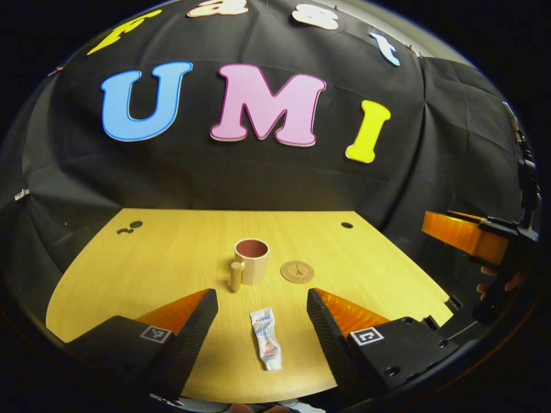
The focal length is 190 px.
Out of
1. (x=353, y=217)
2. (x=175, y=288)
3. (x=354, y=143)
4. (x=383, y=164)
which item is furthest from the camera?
(x=353, y=217)

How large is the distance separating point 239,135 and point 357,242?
0.599 m

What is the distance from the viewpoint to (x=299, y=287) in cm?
41.1

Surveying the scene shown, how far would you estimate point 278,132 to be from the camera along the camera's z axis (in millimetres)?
566

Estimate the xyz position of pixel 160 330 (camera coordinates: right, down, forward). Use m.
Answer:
(-0.059, 0.074, 0.061)

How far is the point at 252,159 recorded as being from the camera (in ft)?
2.006

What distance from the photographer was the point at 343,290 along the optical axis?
40.6cm

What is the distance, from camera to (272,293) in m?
0.381

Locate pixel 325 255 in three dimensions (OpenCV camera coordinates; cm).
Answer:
(15.9, 17.3, 54.2)

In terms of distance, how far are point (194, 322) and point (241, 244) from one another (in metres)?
0.321

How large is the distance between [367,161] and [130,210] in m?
1.034

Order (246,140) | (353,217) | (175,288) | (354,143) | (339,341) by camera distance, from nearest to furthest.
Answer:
(339,341), (175,288), (246,140), (354,143), (353,217)

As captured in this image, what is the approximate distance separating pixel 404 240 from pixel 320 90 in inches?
36.66

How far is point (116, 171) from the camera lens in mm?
478

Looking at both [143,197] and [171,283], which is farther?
[143,197]

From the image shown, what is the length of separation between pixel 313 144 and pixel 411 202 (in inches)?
25.19

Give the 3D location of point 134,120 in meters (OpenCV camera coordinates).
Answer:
(-0.436, -0.318, 0.388)

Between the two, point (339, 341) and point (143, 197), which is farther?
point (143, 197)

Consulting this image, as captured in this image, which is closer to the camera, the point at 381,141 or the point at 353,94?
the point at 353,94

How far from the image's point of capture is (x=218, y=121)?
19.62 inches

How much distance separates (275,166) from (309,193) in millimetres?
203

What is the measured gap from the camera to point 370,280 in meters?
0.443

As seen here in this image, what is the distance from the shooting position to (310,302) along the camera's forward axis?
134 millimetres
